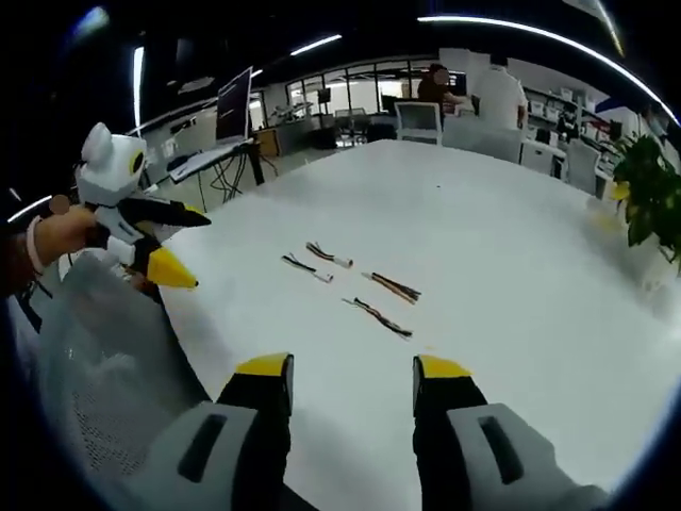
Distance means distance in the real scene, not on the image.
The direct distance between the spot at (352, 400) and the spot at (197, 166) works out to 655 mm.
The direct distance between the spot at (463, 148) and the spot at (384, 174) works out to 809 mm.
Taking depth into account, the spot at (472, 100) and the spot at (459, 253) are 2891 mm apart.
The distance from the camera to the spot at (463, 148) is 1060 mm.
